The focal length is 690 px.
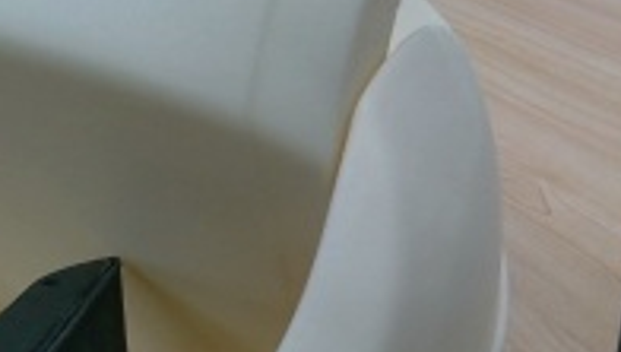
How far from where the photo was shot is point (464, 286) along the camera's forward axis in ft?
0.282

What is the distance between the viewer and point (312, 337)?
0.235 feet

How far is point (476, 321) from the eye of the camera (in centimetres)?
9.2

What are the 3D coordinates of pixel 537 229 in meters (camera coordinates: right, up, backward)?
(0.099, -0.024, -0.301)

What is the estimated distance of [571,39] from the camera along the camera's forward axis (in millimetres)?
407

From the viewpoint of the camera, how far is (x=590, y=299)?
0.272 m

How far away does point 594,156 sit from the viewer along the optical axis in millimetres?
333

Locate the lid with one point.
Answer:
(71, 49)

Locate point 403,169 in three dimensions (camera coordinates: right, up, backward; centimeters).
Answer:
(1.0, 0.1, -7.7)

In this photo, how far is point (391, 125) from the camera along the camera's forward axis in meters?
0.077

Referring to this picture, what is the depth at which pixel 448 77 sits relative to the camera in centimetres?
9.1
